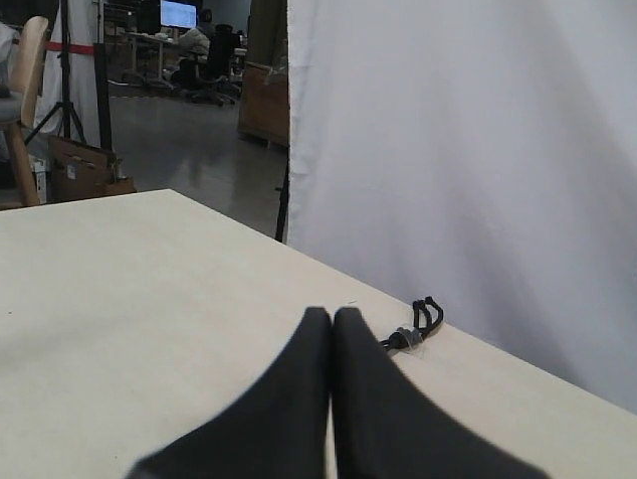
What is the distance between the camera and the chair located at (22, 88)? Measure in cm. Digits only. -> 204.6
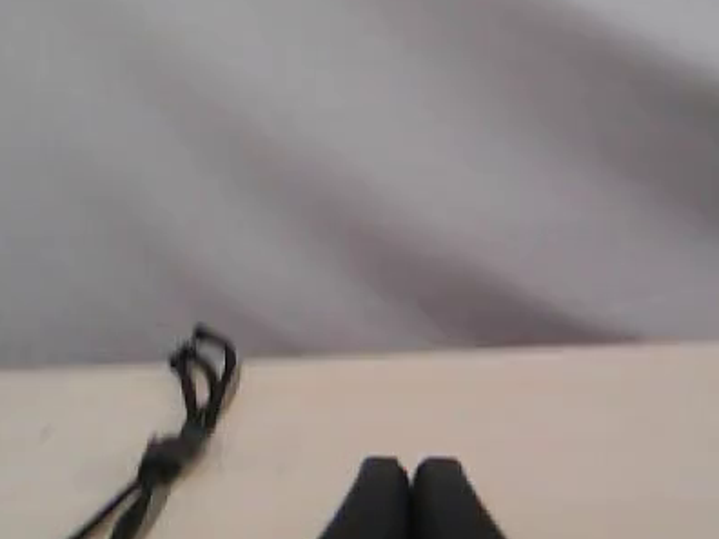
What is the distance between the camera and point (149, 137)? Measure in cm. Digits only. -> 95.5
